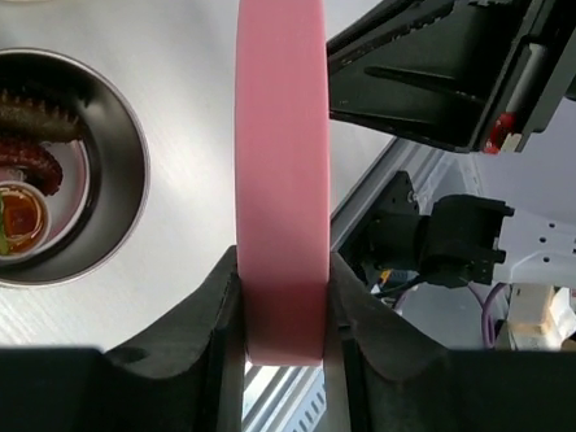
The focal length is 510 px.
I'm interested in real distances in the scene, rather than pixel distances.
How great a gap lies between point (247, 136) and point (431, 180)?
0.63m

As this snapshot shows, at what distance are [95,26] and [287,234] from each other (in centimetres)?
28.4

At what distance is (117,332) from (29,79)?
6.92 inches

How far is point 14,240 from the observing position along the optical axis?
277 millimetres

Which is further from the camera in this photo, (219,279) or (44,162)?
(44,162)

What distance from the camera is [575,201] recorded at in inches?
29.88

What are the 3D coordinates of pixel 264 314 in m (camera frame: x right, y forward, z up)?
(-0.005, 0.117, -0.023)

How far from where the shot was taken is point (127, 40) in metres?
0.35

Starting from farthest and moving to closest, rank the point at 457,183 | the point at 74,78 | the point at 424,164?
the point at 457,183
the point at 424,164
the point at 74,78

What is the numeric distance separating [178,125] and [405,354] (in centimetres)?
33.8

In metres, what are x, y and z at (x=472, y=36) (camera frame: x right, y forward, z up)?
(0.072, 0.193, 0.070)

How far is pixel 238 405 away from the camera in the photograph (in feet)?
0.31

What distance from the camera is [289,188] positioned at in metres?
0.11

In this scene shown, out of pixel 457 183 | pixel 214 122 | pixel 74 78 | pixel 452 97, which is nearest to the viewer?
pixel 452 97

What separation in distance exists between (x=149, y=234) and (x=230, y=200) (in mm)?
82

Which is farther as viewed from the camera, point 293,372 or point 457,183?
point 457,183

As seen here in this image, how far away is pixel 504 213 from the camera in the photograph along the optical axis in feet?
1.57

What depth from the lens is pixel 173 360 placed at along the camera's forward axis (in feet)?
0.23

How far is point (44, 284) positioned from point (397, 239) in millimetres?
378

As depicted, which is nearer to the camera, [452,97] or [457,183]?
[452,97]

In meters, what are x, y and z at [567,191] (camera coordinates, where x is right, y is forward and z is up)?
(0.425, 0.756, 0.037)

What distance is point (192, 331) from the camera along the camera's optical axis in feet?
0.28

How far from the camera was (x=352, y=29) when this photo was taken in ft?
0.71
